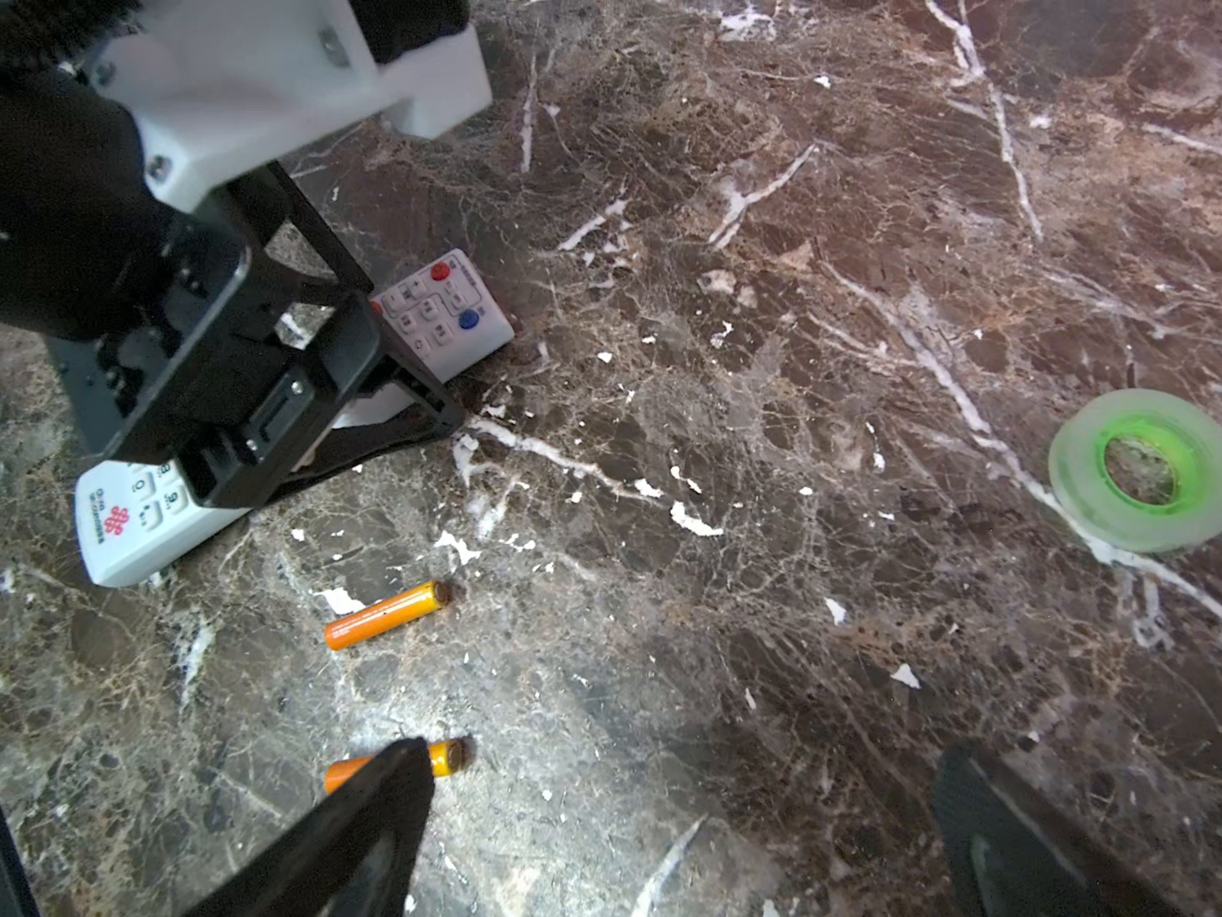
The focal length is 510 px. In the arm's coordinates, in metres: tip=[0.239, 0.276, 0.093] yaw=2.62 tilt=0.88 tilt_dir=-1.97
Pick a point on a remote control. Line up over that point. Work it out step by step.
Remote control: at (138, 517)
Where the gripper would land: (711, 742)
Offset right in the image ~ -0.222 m
Offset up in the image ~ 0.075 m
Image right, in the arm's axes = (cos(yaw), sin(yaw)) = (cos(2.62), sin(2.62)) = (-0.867, 0.498)
Image up, in the arm's axes = (-sin(yaw), cos(yaw)) = (-0.498, -0.867)
Move = offset right * image right + offset up * image up = -0.222 * (-0.867, 0.498) + 0.075 * (-0.498, -0.867) = (0.155, -0.176) m
New position = tip + move = (0.239, 0.276) + (0.155, -0.176) = (0.394, 0.100) m
Distance to move = sqrt(0.155**2 + (-0.176)**2) = 0.235 m
Lined up already (within 0.02 m)? 0.235 >= 0.02, so no
